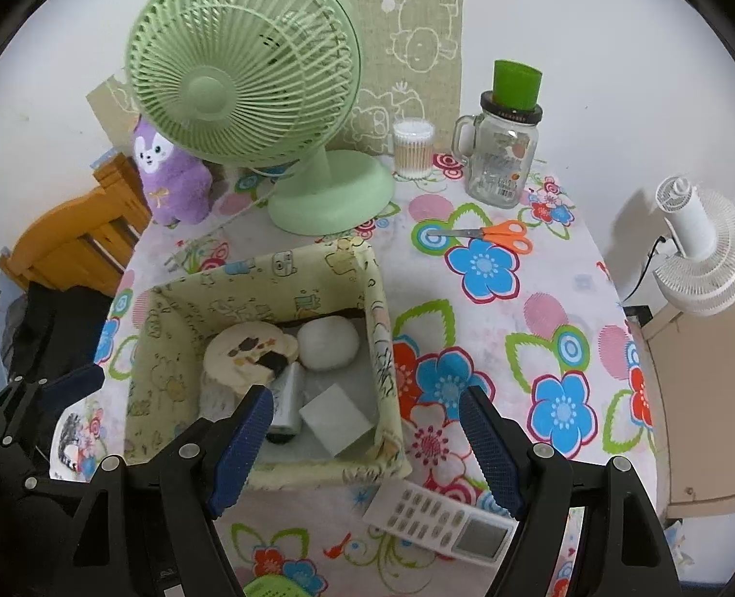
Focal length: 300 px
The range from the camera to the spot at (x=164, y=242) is 0.398 meters.
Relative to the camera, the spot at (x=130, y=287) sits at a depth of 0.358 meters.
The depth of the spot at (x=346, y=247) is 0.208 meters.
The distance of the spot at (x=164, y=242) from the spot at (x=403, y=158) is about 0.391 meters.
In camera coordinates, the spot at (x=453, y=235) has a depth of 0.335 meters.
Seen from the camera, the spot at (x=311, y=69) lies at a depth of 0.157 meters.
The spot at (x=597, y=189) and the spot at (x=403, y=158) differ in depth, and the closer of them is the spot at (x=403, y=158).
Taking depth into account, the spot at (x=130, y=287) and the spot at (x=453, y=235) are 0.475 meters apart.
